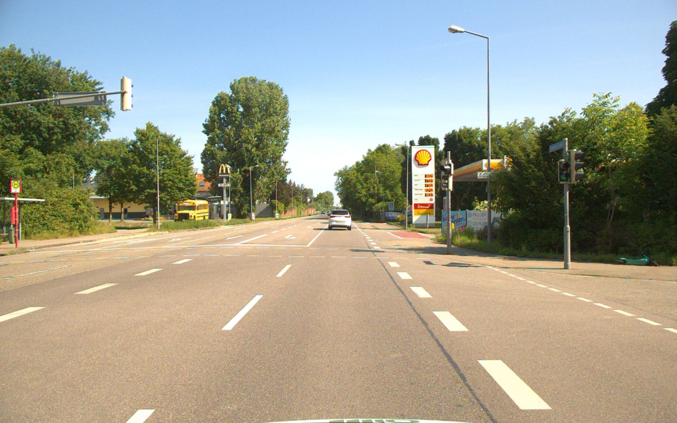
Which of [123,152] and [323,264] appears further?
[123,152]

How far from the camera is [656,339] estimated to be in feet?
22.0

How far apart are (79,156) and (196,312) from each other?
1972 inches

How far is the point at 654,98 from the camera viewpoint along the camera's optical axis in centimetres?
2574

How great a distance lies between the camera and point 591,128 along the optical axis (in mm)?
20116

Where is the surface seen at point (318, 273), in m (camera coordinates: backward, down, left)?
(-13.90, 1.53, 0.62)

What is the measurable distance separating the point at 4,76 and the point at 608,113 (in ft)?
142

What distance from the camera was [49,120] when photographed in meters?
43.6

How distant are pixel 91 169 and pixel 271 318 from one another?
5284cm

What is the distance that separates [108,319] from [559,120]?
18.7 meters

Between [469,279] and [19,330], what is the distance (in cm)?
912

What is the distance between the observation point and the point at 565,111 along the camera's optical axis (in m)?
20.7

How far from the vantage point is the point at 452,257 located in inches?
757

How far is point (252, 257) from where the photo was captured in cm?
1845

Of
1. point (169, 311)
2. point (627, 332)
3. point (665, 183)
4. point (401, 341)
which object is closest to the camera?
point (401, 341)

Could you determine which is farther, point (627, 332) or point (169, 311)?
point (169, 311)

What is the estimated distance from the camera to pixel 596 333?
7046mm

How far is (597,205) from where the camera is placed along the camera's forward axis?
2113 centimetres

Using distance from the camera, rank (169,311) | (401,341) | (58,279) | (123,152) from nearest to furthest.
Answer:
(401,341)
(169,311)
(58,279)
(123,152)

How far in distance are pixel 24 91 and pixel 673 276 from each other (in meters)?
48.1

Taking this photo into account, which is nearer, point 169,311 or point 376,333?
point 376,333

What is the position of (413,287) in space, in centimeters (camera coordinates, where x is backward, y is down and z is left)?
(-1152, 154, -141)

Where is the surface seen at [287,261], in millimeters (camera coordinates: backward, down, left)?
(-17292, 1534, 1703)
